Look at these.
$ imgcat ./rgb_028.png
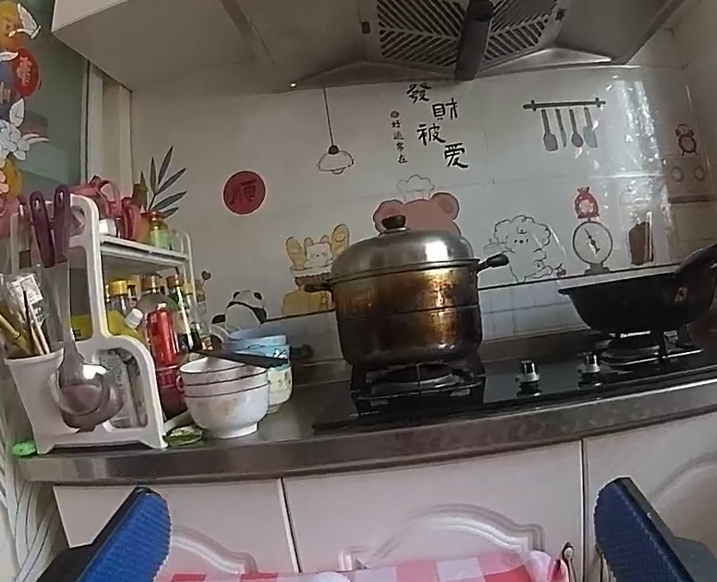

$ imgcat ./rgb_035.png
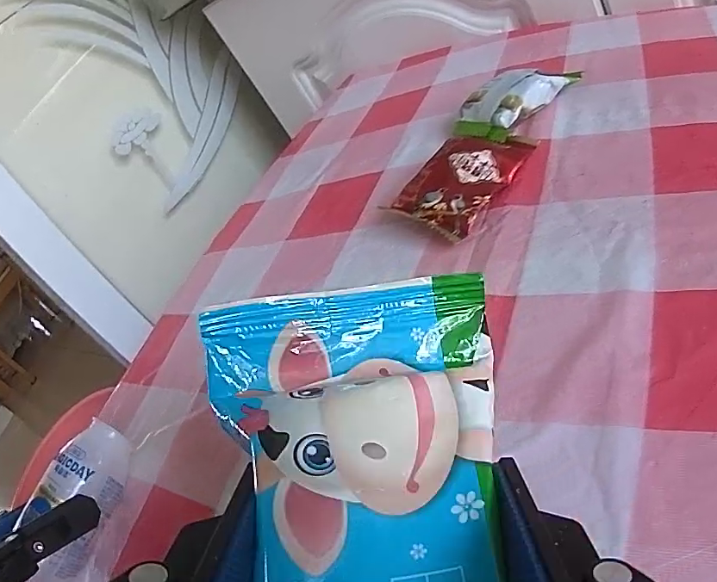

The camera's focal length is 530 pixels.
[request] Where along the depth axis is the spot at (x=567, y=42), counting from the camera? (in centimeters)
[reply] 34
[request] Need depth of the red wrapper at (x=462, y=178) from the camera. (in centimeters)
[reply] 26
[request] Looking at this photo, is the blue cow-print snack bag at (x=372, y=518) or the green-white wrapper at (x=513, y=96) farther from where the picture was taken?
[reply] green-white wrapper
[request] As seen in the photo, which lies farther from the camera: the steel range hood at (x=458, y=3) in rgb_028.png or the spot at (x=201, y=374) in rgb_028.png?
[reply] steel range hood at (x=458, y=3) in rgb_028.png
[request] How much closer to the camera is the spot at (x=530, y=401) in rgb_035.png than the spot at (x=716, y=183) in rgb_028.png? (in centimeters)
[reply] 93
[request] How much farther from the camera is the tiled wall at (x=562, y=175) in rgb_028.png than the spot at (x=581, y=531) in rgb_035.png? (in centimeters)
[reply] 108
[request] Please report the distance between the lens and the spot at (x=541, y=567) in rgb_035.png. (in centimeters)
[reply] 8
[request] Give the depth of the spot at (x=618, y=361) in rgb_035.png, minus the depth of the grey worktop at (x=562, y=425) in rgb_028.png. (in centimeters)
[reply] -46
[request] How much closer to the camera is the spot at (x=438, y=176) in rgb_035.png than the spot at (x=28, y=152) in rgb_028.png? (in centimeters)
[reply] 61
